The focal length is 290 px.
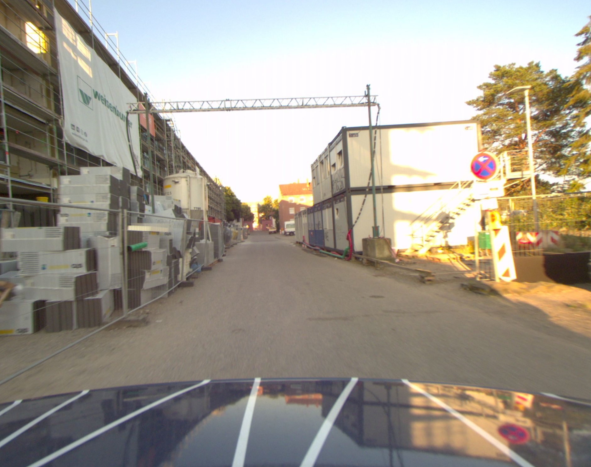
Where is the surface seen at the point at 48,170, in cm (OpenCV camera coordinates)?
(-1137, -290, 1177)

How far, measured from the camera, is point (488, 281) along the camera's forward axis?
26.8ft

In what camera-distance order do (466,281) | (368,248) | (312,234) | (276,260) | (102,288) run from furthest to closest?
(312,234) > (276,260) > (368,248) > (466,281) > (102,288)

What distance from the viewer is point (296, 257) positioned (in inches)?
657

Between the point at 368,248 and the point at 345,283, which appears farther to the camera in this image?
the point at 368,248

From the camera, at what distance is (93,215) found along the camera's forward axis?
17.8 ft

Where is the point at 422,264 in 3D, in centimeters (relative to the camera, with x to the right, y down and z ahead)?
(457, 115, 1125)

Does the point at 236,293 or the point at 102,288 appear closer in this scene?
the point at 102,288

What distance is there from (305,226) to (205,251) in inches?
525

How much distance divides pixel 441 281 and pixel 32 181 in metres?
16.9

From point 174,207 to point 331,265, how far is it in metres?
7.45

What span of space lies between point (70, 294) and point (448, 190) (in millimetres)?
14104

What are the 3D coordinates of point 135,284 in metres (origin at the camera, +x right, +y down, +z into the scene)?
(-3.22, 1.03, 5.34)

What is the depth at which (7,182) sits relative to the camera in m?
8.44

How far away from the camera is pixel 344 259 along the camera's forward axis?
44.9 ft

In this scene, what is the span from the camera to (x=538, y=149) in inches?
1171

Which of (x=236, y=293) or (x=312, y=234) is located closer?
(x=236, y=293)

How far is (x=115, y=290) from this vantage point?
5.07 meters

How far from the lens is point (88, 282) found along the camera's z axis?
14.5ft

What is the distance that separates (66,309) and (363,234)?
1116cm

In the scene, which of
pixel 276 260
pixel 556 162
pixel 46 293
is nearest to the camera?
pixel 46 293

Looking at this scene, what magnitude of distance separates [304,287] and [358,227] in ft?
18.7

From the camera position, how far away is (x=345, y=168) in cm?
1284
